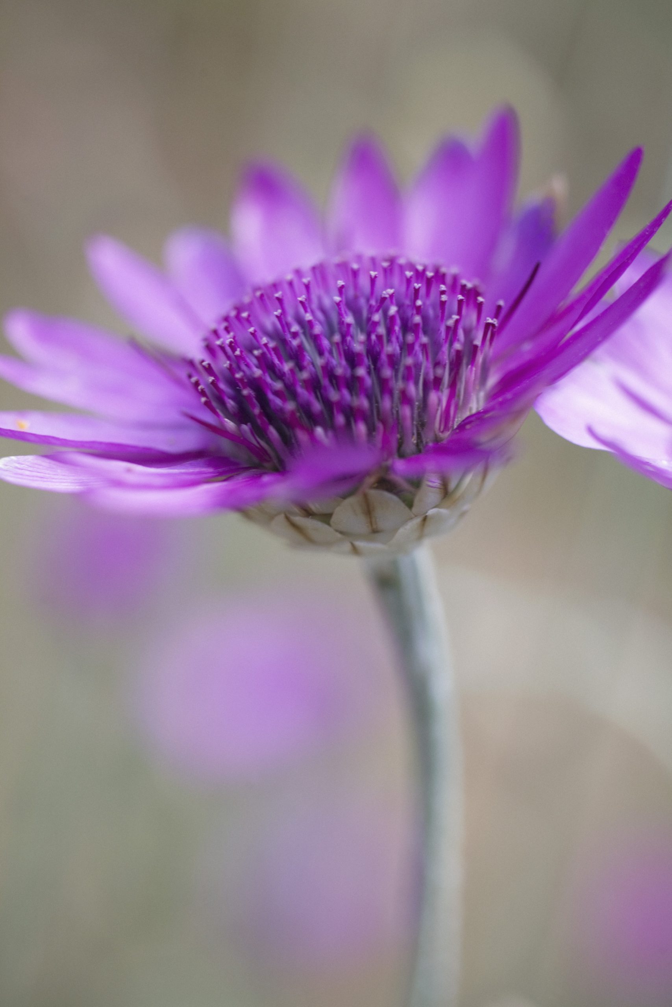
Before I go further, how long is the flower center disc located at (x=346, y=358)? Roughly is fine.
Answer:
2 centimetres.
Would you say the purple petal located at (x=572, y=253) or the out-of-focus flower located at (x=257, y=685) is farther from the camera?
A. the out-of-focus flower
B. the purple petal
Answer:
A
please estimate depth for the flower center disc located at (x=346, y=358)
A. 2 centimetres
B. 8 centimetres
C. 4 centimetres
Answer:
B
